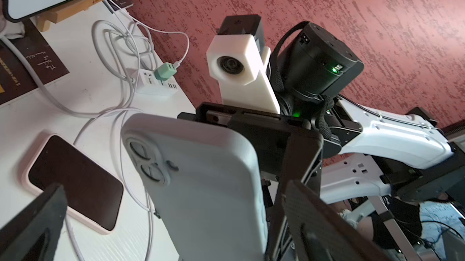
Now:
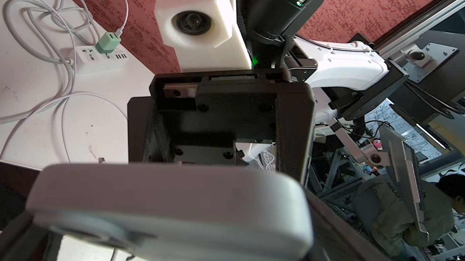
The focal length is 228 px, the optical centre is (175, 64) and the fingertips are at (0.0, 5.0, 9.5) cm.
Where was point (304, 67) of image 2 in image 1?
[347, 128]
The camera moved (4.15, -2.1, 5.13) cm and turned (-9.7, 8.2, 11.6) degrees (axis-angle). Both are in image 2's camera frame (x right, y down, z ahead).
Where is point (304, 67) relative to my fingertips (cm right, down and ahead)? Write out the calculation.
In image 1: (347, 128)
Lens distortion: small, but non-square pixels can throw off triangulation
Estimated depth: about 26.5 cm
Right of the camera = (x - centre x) * depth / focal length = (304 - 175) * 26.5 / 228 = 15.0 cm
Down from the camera = (y - centre y) * depth / focal length = (67 - 64) * 26.5 / 228 = 0.3 cm
Offset = (right, down, depth) - fingertips = (15.0, 0.3, 26.5) - (0.0, 5.0, 9.5) = (15.0, -4.7, 17.0) cm
Between the fingers? no
